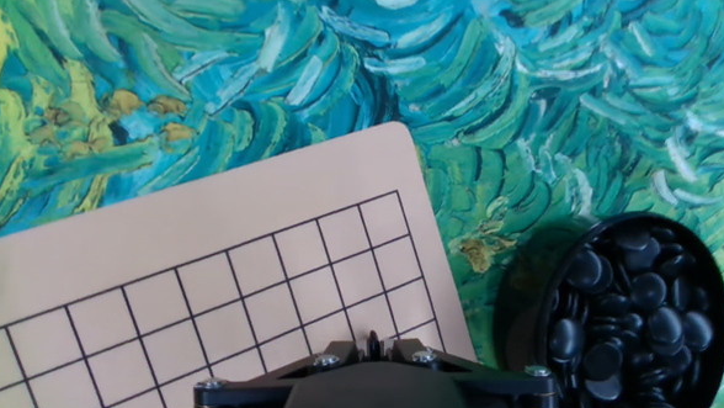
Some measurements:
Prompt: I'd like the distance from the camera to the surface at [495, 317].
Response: Estimated at 31 centimeters.

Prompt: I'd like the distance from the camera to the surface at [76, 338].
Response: Estimated at 24 centimeters.

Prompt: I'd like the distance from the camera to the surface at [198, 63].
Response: Estimated at 26 centimeters.

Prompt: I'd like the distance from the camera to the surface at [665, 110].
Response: Estimated at 35 centimeters.

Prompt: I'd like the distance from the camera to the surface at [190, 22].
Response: Estimated at 26 centimeters.

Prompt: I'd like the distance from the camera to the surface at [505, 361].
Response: Estimated at 30 centimeters.

